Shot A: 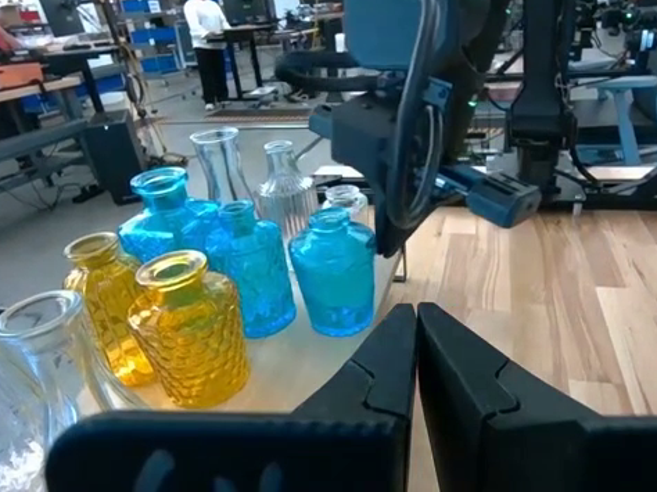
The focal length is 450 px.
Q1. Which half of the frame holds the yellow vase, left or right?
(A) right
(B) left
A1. (B) left

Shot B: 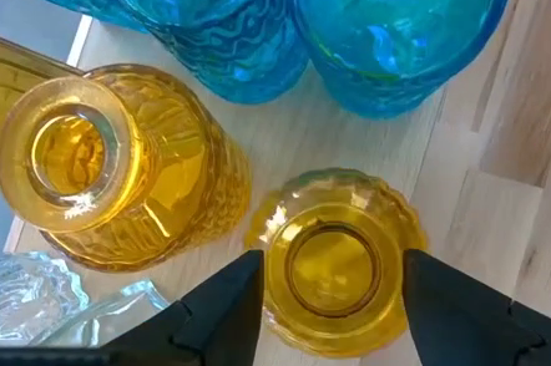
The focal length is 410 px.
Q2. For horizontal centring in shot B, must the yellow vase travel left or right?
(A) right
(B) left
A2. (A) right

